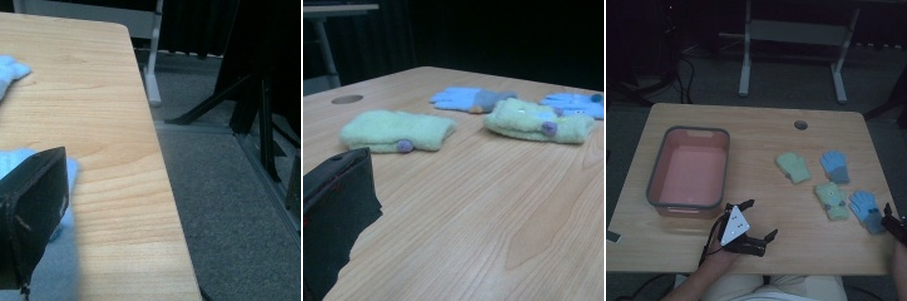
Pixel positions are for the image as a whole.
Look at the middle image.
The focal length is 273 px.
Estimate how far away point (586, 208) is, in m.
0.199
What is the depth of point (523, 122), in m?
0.289
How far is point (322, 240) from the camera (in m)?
0.066
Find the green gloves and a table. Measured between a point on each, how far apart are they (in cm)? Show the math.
Green gloves: at (396, 132), depth ≈ 28.2 cm
Table: at (515, 207), depth ≈ 20.2 cm
Gap across the image ≈ 12.8 cm
Depth gap = 28.2 − 20.2 = 8.0 cm
Total distance = √(gap across the image² + depth gap²) = √(12.8² + 8.0²) = 15.1 cm
